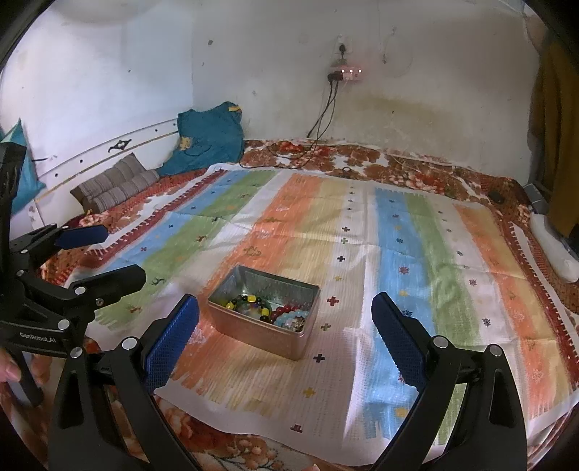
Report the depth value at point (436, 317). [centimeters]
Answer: 31.9 cm
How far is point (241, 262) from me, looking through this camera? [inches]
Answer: 17.8 in
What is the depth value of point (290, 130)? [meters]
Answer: 1.133 m
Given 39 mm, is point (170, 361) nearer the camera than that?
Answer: no
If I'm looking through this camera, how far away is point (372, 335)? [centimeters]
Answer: 29.9 cm
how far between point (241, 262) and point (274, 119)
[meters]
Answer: 0.979 m
